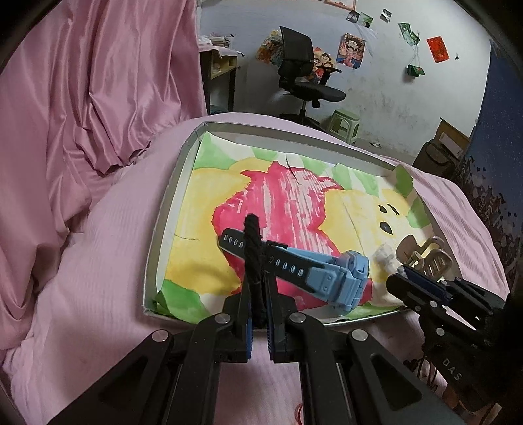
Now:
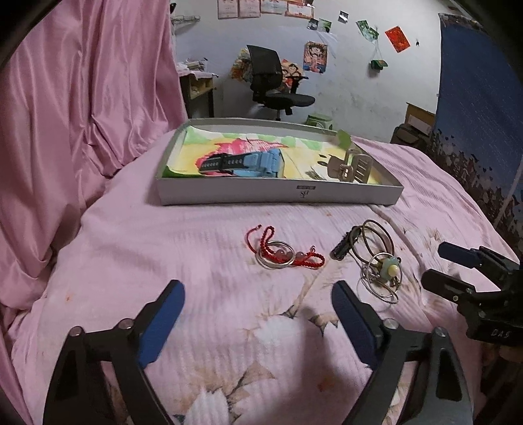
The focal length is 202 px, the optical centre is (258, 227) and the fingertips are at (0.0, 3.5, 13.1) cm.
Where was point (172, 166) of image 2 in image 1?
[173, 229]
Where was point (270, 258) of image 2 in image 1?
out of view
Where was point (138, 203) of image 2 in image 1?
[122, 316]
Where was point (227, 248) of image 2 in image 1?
out of view
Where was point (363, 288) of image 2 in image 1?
out of view
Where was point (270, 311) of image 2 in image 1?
out of view
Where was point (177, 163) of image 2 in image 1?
[182, 219]
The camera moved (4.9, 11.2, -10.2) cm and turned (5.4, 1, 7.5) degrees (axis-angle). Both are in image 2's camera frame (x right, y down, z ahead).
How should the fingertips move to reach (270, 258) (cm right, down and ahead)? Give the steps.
In image 1: out of view, so can't triangulate
Estimated depth ≈ 16.1 cm
Right of the camera = (x − centre x) × depth / focal length = (270 − 258) × 16.1 / 202 = 1.0 cm
Down from the camera = (y − centre y) × depth / focal length = (258 − 227) × 16.1 / 202 = 2.5 cm
Offset = (right, down, depth) − fingertips = (1.0, 2.5, 16.1) − (0.0, 3.5, 13.1) = (1.0, -1.0, 3.0) cm
If I closed now, would that point be between the fingertips? no
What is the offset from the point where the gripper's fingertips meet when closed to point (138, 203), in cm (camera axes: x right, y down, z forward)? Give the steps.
In image 1: (122, 316)
Lens distortion: too large to triangulate
Estimated depth ≈ 20.3 cm
Right of the camera ≈ -14.0 cm
Down from the camera ≈ -2.8 cm
Offset = (right, down, depth) − fingertips = (-14.0, -2.8, 20.3) − (0.0, 3.5, 13.1) = (-14.0, -6.3, 7.2) cm
If I closed now, would that point be between the fingertips? no
